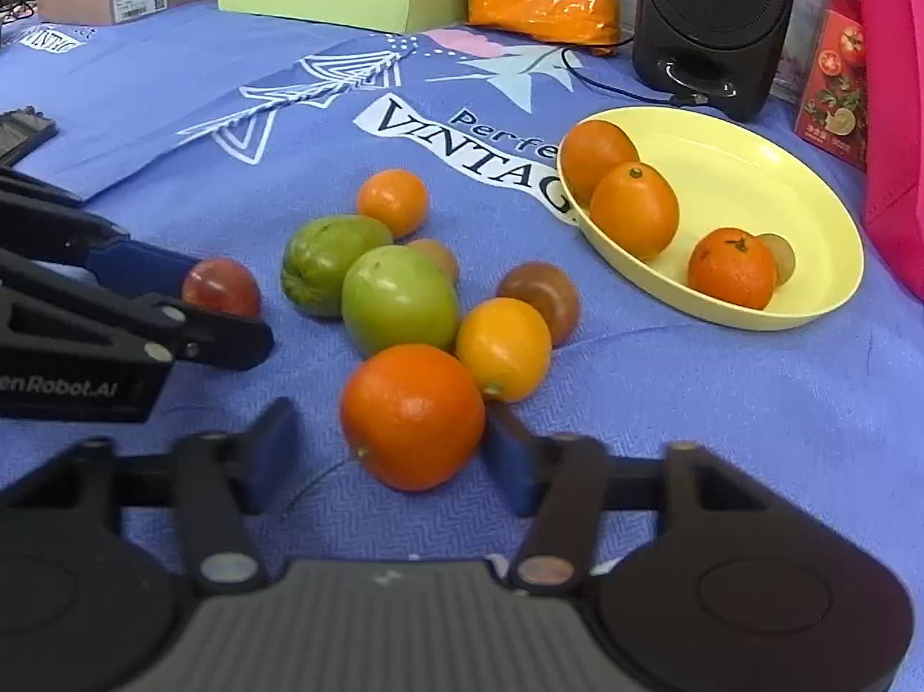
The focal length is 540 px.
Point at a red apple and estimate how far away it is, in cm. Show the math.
Position in the image: (221, 286)
Edges: (184, 278), (259, 292)
Size in pixels = sqrt((259 - 184)**2 + (292 - 278)**2) = 76 px
Actual size ~ 2.7 cm
Depth = focal length * actual size / size in pixels = 540 * 2.7 / 76 = 19.2 cm
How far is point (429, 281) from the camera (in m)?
0.164
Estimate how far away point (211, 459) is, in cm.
8.7
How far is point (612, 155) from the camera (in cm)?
23.8
